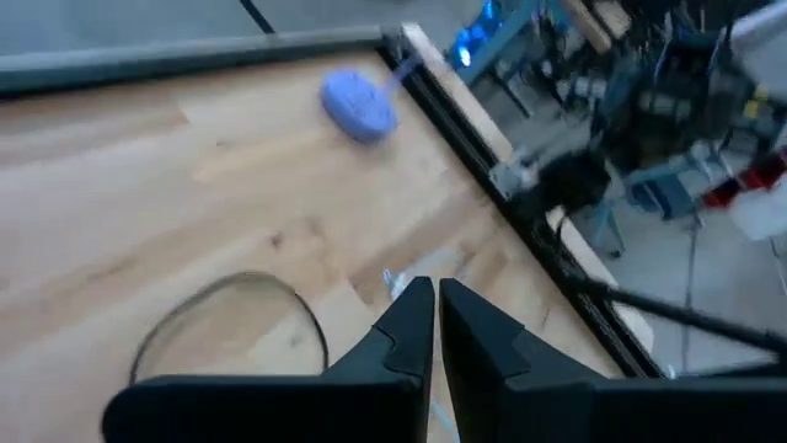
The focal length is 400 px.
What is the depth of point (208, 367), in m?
0.31
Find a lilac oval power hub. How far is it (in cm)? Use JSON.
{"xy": [357, 102], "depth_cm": 52.6}
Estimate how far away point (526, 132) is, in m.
2.84
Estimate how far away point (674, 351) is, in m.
2.46
